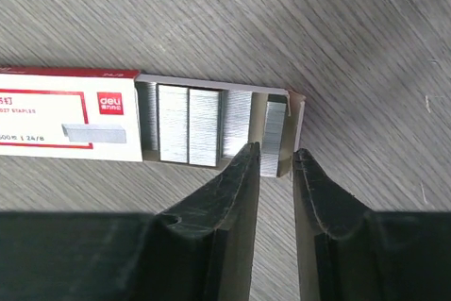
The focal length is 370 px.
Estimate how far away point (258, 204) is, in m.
0.183
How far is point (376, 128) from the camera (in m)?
0.166
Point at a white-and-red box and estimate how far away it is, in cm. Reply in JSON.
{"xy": [48, 112], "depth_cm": 15.1}
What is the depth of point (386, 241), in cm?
3.3
